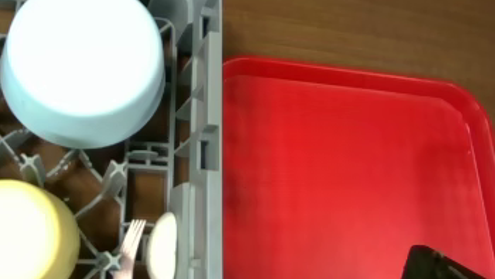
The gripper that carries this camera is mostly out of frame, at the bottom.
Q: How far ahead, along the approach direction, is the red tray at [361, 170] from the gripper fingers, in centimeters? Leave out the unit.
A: 27.3
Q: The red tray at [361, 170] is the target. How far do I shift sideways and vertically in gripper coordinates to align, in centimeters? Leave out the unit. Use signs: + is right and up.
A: 16.1, -16.0
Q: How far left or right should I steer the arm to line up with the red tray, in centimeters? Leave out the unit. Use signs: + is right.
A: 16.1
